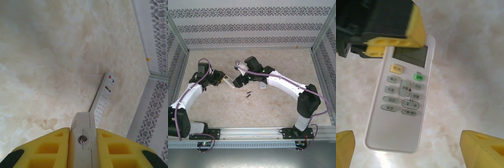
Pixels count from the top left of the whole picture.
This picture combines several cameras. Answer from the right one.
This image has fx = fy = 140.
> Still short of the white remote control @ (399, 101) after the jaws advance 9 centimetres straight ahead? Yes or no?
No
